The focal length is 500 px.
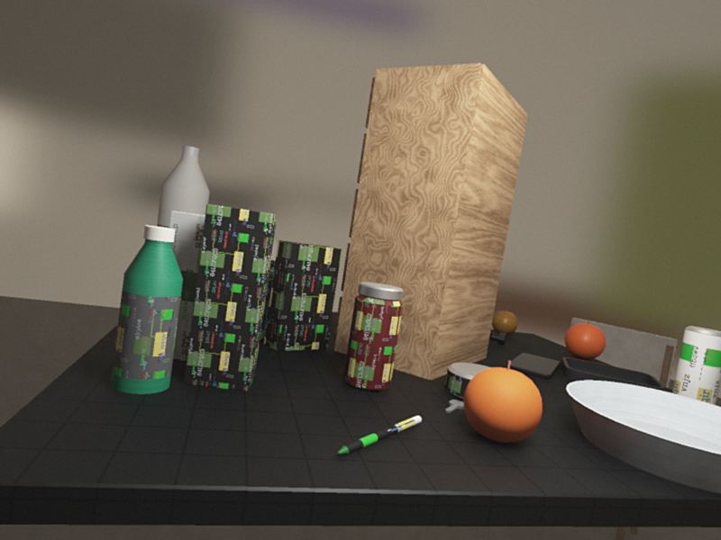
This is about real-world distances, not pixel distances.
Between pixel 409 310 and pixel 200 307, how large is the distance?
319mm

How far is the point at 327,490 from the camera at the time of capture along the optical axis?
0.38 m

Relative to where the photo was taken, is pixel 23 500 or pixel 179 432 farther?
pixel 179 432

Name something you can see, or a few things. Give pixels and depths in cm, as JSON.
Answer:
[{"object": "tray", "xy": [606, 372], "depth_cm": 95.5}, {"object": "box", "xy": [230, 298], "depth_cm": 55.3}, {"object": "bottle", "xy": [148, 317], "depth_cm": 50.4}, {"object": "pen", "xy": [378, 436], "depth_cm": 47.8}]

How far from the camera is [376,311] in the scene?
0.61 metres

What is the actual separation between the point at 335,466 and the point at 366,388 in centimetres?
20.7

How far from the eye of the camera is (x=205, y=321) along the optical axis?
55.3cm

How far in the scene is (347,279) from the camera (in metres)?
0.81

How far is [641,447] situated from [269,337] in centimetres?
51.0

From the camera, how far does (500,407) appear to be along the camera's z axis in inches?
19.63

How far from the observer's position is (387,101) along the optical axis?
0.78 meters

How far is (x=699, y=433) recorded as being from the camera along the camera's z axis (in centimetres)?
63.6

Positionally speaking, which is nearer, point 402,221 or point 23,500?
point 23,500

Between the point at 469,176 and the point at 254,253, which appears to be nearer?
the point at 254,253

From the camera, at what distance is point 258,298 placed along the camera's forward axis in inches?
21.89

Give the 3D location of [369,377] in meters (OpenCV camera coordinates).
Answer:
(0.011, 0.134, 0.621)

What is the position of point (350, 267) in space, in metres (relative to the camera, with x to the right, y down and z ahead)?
(-0.017, -0.004, 0.806)

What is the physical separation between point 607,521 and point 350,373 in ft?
1.03
